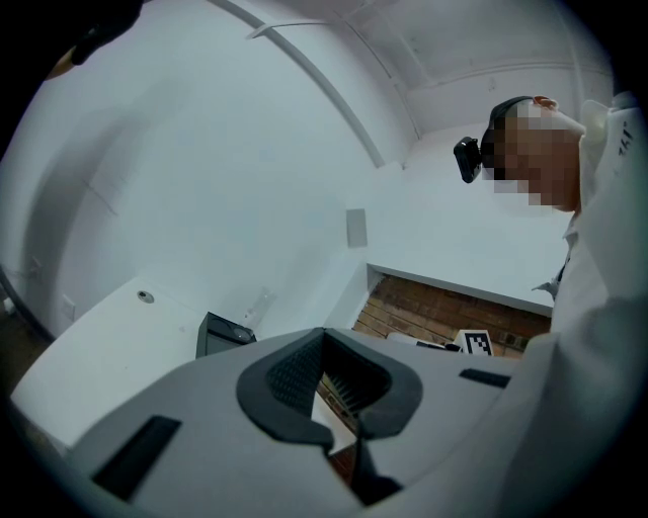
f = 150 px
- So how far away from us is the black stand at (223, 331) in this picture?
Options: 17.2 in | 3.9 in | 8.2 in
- 17.2 in
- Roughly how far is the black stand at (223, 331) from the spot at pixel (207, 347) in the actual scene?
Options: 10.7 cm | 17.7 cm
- 10.7 cm
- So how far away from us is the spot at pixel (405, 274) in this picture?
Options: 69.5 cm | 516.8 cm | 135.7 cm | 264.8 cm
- 69.5 cm
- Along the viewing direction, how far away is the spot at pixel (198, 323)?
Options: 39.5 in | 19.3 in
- 19.3 in
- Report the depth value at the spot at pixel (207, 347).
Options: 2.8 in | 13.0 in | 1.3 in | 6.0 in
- 13.0 in
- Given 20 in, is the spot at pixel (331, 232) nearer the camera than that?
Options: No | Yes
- No
